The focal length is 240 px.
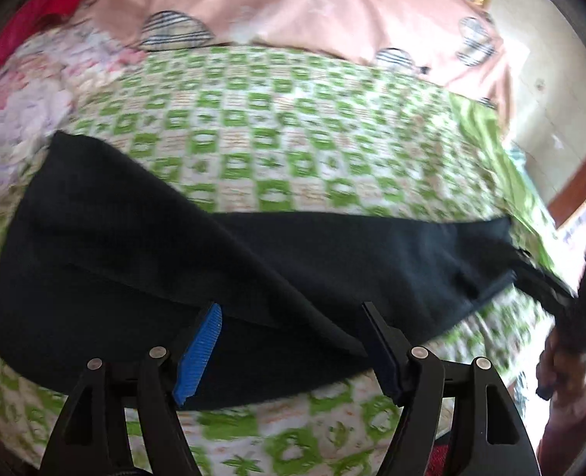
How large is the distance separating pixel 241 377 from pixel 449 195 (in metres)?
0.396

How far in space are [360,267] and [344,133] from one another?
0.242 meters

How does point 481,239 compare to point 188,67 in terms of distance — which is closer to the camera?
point 481,239

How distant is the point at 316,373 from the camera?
15.9 centimetres

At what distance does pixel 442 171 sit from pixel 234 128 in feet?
1.181

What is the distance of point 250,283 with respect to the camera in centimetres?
16.3

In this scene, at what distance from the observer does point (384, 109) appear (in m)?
0.431

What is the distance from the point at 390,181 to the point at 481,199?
8.97 inches

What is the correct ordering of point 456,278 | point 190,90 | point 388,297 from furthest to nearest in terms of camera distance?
point 190,90, point 456,278, point 388,297

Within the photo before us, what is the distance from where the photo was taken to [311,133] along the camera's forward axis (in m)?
0.321

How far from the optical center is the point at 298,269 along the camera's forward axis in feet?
0.601

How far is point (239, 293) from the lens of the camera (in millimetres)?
162

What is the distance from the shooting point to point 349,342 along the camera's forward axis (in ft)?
0.547

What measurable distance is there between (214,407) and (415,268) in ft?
0.719

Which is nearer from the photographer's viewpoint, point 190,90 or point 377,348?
point 377,348

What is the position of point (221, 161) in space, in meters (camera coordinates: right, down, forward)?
(-0.083, -0.090, 0.259)

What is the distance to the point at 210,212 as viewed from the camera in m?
0.220

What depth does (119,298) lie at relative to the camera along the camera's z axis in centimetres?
14.4

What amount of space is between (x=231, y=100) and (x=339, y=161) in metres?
0.191

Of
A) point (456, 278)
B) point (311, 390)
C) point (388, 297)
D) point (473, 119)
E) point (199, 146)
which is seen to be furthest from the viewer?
point (473, 119)

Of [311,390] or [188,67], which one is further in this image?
[188,67]

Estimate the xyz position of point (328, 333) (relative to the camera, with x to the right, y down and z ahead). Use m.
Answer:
(0.026, 0.070, 0.163)

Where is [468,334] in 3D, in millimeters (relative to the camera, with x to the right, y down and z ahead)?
(213, 115, 212)
